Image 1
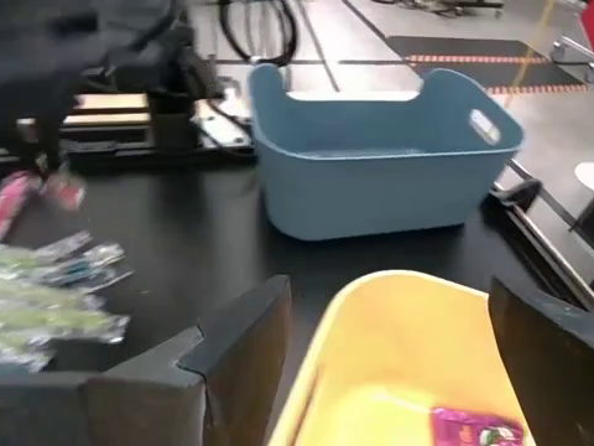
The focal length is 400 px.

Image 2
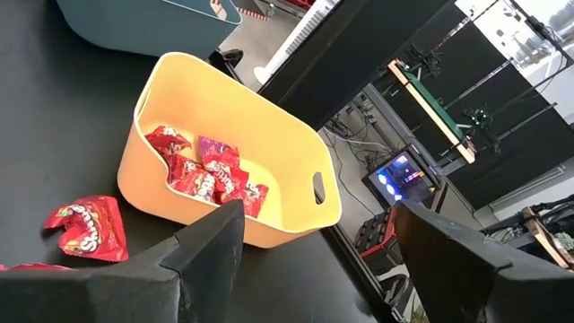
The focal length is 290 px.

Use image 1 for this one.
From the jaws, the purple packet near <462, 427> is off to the right as seen in the photo.
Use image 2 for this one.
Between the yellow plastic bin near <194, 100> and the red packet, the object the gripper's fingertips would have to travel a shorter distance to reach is the red packet.
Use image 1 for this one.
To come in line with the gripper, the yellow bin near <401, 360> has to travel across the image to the left.
